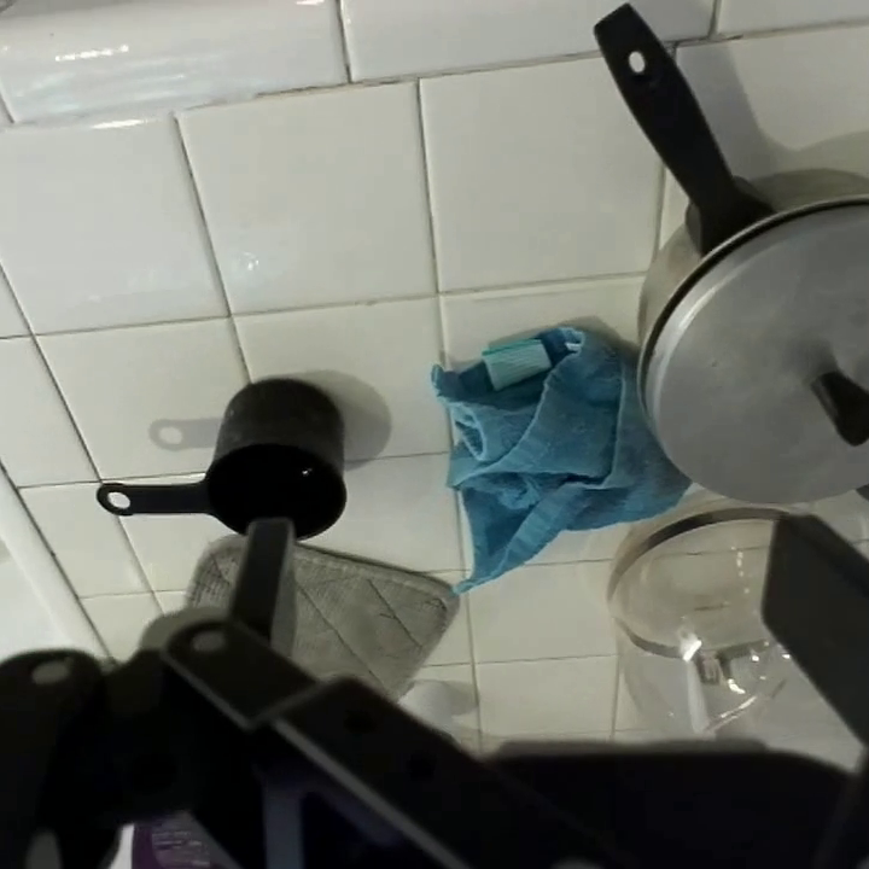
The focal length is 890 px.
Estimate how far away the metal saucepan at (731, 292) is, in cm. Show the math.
Real size ≈ 13.0 cm
Endpoints: (649, 418), (810, 172)
Size in the image = √((810 - 649)² + (418 - 172)²) = 294 px
Distance = focal length · real size / size in the image = 890 · 13.0 / 294 = 39.4 cm
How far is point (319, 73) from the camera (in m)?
0.387
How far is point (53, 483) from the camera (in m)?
0.562
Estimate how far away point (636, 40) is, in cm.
33.0
